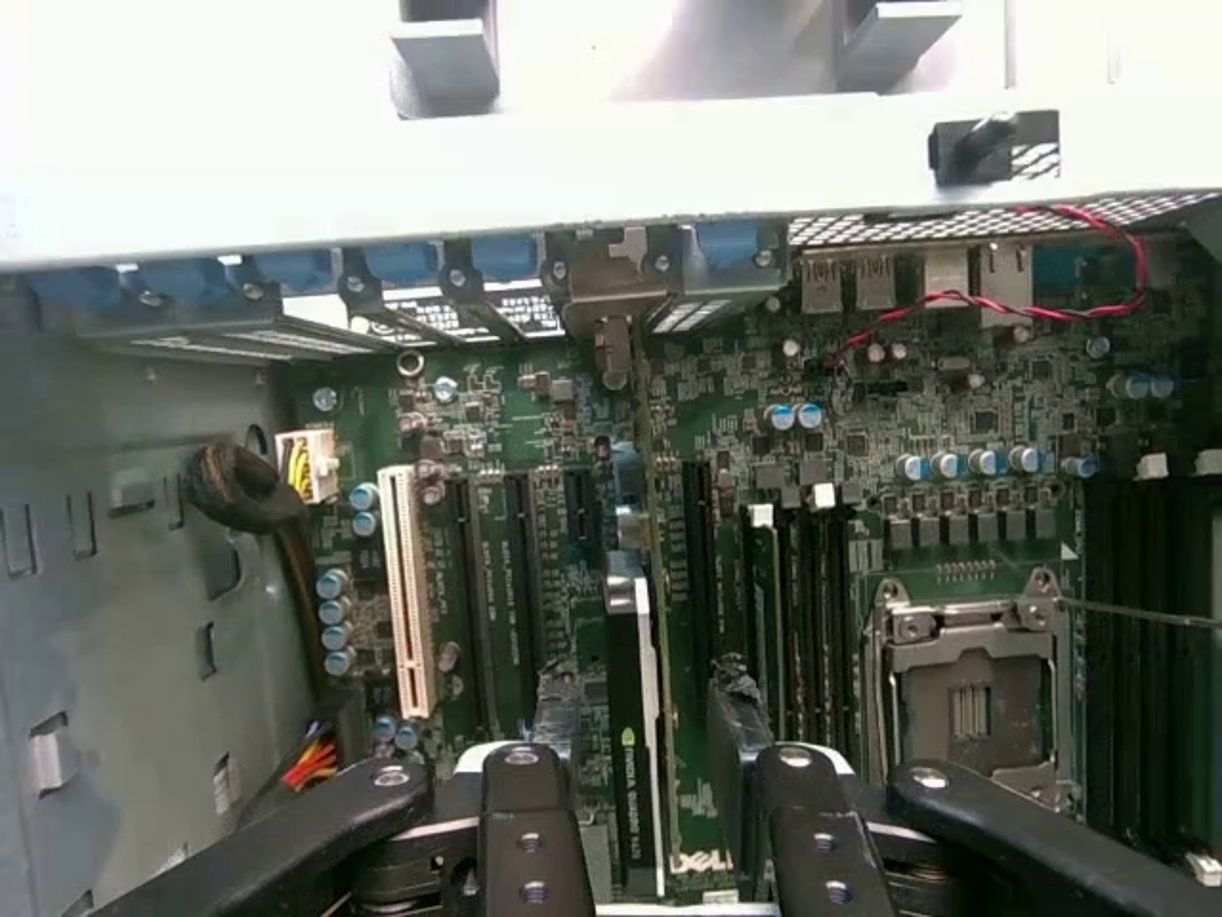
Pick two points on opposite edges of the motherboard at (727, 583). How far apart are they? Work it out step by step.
Physical size: about 27.3 cm
Edge pixels: (329, 670), (1083, 506)
Size in pixels = sqrt((1083 - 329)^2 + (670 - 506)^2) = 772 px
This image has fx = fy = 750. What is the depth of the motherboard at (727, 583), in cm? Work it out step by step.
Depth = focal length * physical size / size in pixels = 750 * 27.3 / 772 = 26.5 cm
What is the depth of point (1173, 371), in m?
0.26
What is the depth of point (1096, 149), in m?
0.11
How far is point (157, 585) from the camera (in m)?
0.19
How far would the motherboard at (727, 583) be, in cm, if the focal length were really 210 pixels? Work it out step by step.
Depth = focal length * physical size / size in pixels = 210 * 27.3 / 772 = 7.4 cm
